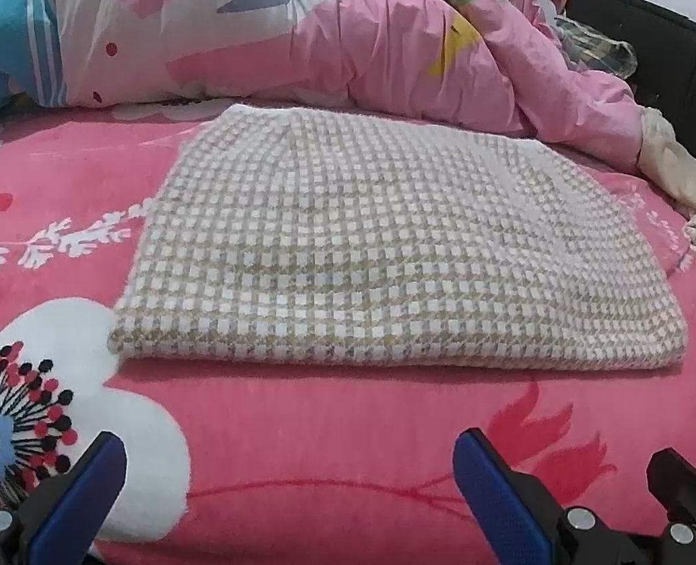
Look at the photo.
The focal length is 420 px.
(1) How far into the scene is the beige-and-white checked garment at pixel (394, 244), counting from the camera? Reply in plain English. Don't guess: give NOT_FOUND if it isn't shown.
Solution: The z-distance from the camera to the beige-and-white checked garment at pixel (394, 244) is 0.311 m.
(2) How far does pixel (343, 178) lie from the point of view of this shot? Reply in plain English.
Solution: Looking through the camera, pixel (343, 178) is about 0.347 m away.
